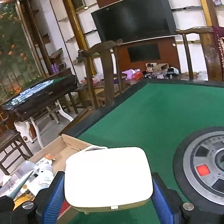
- Can you estimate how wide the flat white case at (109,176) actually is? Tell me briefly.
- 6.2 centimeters or so.
- depth from camera for the flat white case at (109,176)
Tell me briefly.
- The flat white case at (109,176) sits about 10.6 centimeters away.
